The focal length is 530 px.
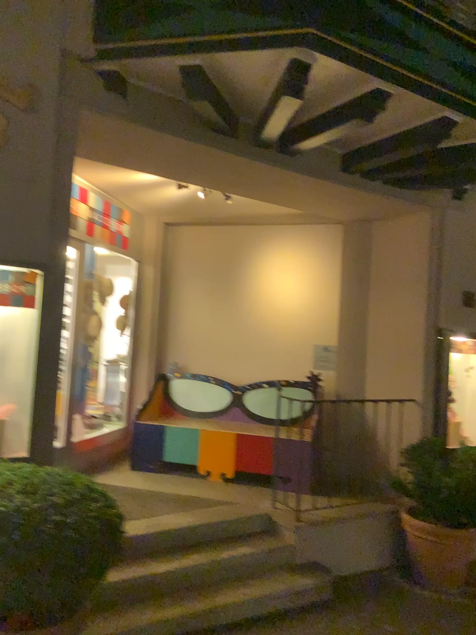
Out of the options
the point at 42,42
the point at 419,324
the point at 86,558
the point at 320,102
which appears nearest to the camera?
the point at 86,558

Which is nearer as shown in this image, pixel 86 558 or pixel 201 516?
pixel 86 558

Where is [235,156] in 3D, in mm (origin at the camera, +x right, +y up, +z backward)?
(-10, 1012, -3461)

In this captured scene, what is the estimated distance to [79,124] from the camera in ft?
9.77

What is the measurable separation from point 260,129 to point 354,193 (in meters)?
1.19

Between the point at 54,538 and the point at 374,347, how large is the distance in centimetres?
354

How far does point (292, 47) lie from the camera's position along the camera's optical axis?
2.60m

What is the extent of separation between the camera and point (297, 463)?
4293 mm

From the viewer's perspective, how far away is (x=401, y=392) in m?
4.62

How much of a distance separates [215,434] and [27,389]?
2328 mm

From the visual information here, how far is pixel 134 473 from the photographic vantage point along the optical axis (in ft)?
15.4

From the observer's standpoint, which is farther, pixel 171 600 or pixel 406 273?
pixel 406 273

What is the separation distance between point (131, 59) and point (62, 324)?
146 centimetres

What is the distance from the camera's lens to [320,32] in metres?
2.59

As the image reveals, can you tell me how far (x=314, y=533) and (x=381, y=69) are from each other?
120 inches

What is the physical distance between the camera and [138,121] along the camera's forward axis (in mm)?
3041

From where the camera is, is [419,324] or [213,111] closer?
[213,111]

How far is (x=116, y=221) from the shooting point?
4.96 meters

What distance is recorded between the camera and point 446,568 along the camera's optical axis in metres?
3.72

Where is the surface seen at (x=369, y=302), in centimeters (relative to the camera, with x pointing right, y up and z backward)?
(125, 8, -497)

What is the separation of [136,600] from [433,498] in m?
2.06

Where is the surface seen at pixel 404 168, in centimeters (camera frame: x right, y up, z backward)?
(118, 100, -374)

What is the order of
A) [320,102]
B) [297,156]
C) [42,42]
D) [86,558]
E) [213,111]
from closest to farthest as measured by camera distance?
[86,558], [42,42], [320,102], [213,111], [297,156]
